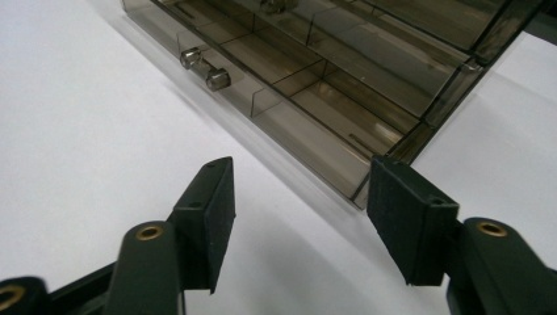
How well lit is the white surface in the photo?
Fairly bright, with soft shadows
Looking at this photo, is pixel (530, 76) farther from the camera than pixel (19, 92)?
Yes
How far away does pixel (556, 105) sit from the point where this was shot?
23.0cm
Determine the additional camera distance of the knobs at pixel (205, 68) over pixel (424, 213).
9.6cm
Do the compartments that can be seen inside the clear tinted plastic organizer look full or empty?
The compartments that can be seen look empty.
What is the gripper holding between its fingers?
Nothing
